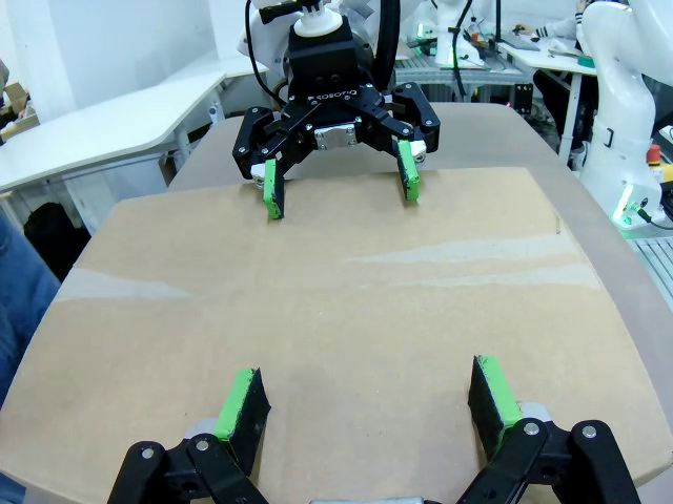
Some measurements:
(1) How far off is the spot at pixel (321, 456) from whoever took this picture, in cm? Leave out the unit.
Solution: 12.5
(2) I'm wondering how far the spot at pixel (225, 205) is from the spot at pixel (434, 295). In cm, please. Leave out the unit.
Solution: 16.9
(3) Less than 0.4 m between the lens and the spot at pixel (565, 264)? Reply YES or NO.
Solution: YES
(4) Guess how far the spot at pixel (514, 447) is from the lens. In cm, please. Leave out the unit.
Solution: 8.0
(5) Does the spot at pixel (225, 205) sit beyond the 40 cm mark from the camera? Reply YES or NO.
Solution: NO
